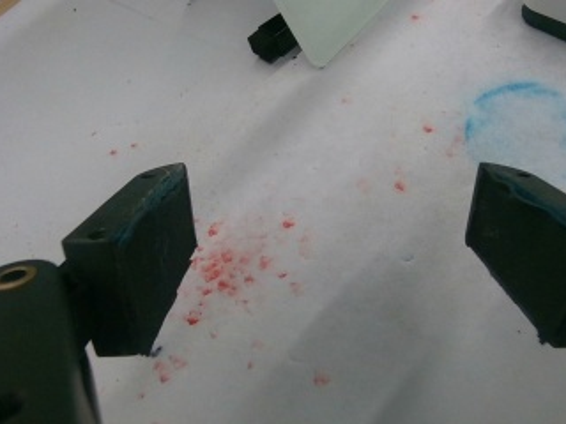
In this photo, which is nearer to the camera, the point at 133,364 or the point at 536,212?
the point at 536,212

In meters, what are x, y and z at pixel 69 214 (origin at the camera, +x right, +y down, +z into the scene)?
(-0.102, 0.001, 0.192)

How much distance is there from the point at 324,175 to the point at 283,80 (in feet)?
0.210

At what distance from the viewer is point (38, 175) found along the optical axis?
21.4 centimetres

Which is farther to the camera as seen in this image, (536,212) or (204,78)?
(204,78)

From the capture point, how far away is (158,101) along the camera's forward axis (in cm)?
21.4

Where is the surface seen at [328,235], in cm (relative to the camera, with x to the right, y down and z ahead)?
(1.7, 0.9, 14.4)

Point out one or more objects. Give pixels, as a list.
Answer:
- blue chalk ring [533, 124]

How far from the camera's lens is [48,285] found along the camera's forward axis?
0.235 ft

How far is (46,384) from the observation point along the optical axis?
0.053 m

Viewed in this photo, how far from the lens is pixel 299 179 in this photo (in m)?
0.161

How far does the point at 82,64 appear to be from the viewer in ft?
0.840

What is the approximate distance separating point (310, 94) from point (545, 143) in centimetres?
10.2

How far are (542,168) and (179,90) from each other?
0.583ft

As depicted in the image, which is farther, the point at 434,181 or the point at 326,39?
the point at 326,39

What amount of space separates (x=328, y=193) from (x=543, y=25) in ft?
0.391

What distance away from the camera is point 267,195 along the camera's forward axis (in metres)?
0.162

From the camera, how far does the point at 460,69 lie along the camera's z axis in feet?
0.533
